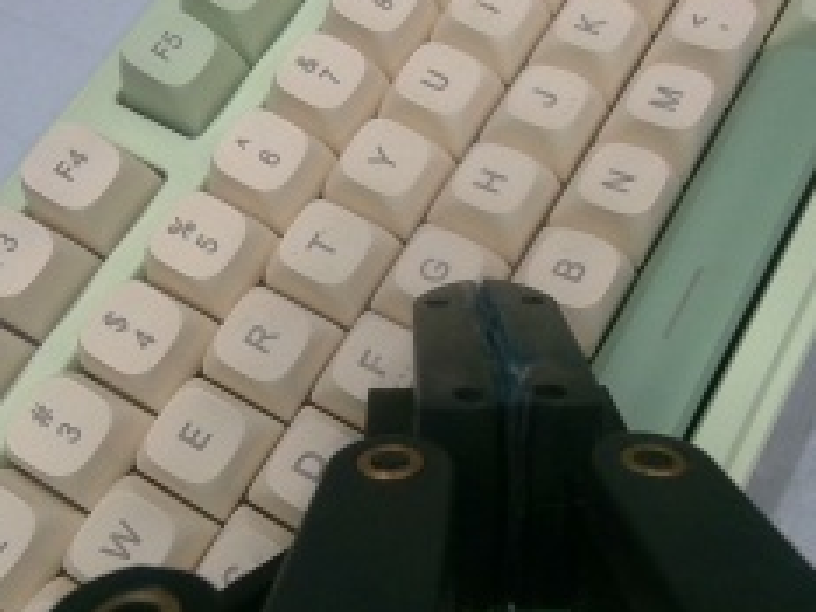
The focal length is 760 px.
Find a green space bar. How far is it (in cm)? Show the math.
Position in the image: (709, 264)
Endpoints: (678, 211), (772, 258)
Size in the image = √((772 − 678)² + (258 − 211)²) = 105 px
Physical size ≈ 1.7 cm
Distance from the camera = focal length × physical size ÷ size in the image = 760 × 1.7 ÷ 105 = 12.3 cm
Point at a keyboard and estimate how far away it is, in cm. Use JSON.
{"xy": [337, 141], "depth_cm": 13.5}
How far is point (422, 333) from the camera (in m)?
0.098
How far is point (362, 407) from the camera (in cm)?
11.6
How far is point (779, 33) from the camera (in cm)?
13.8
